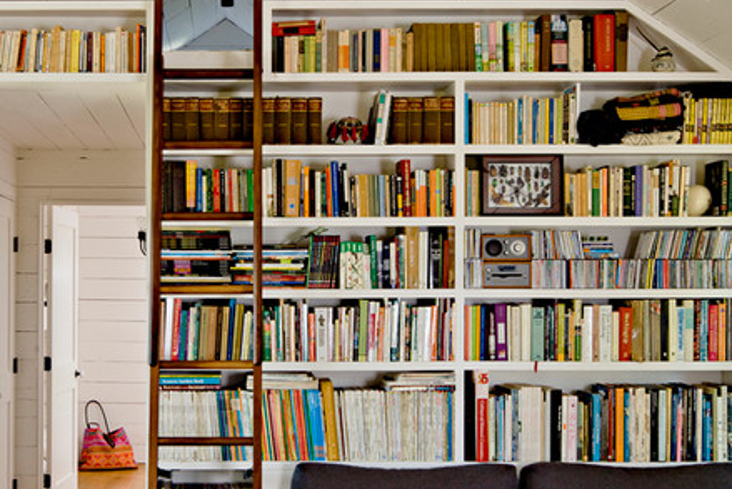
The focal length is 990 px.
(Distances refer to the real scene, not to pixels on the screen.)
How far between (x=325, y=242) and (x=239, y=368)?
2.27 ft

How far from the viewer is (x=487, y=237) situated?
14.6 feet

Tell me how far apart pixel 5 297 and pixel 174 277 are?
7.11 ft

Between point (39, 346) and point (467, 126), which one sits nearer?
point (467, 126)

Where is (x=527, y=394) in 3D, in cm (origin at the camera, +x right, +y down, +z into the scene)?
(69, 65, 434)

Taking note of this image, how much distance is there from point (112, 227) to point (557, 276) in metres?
5.47

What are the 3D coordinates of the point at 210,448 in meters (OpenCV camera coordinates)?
(-0.67, 0.88, 4.16)

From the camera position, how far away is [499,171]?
4.42m

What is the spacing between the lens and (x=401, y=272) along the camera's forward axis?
435 centimetres

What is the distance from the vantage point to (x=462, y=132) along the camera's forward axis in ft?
14.4

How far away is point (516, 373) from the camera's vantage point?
14.7ft

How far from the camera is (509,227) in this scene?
4.52m

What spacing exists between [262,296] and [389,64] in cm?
116

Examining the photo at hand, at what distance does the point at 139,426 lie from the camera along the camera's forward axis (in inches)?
343

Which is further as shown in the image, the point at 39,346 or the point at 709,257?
the point at 39,346

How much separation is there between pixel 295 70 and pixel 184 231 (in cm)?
85

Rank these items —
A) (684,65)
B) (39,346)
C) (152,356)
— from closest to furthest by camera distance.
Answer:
(152,356)
(684,65)
(39,346)

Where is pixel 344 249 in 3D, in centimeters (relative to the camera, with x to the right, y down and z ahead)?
(-10, 3, 429)

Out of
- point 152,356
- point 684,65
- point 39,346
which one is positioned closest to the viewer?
point 152,356

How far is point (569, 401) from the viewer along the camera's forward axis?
4381mm

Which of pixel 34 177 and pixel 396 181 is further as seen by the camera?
pixel 34 177

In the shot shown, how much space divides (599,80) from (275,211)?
59.3 inches

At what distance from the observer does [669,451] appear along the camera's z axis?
444cm
